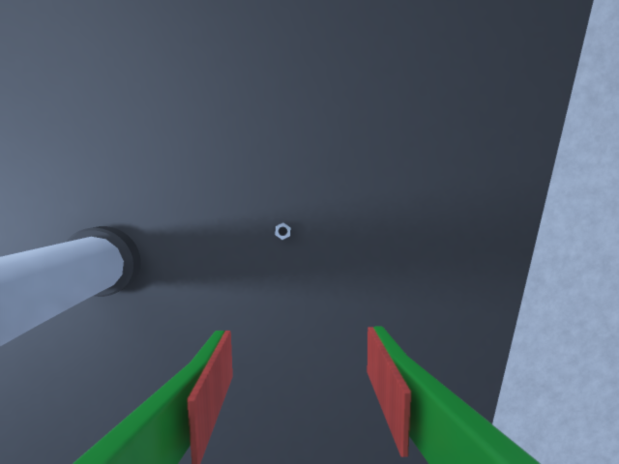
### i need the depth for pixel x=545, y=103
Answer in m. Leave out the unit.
0.370

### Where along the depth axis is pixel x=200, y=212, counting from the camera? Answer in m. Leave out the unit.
0.377

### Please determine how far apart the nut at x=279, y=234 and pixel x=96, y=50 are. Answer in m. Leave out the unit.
0.311

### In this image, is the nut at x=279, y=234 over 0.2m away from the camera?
Yes

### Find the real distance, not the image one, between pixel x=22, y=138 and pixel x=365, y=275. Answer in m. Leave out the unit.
0.470

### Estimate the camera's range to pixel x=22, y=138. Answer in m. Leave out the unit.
0.358

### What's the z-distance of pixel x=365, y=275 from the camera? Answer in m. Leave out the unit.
0.396

